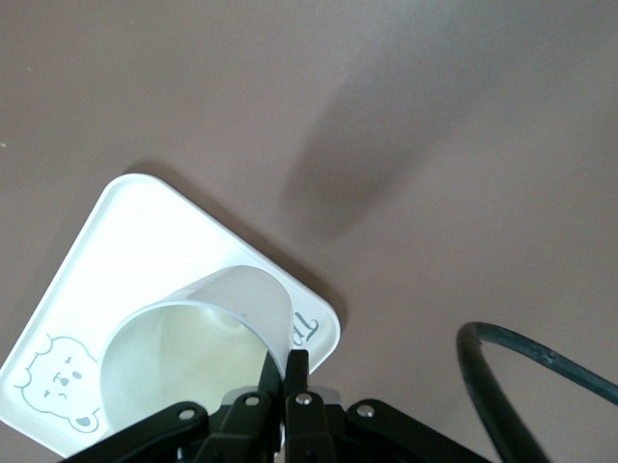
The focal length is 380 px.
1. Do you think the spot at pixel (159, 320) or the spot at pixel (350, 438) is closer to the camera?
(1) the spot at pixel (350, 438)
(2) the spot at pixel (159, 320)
(1) the spot at pixel (350, 438)
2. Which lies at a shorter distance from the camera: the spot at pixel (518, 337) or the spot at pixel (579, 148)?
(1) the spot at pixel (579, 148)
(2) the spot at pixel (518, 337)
(1) the spot at pixel (579, 148)
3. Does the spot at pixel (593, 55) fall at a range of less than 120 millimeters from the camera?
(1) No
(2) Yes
(1) No
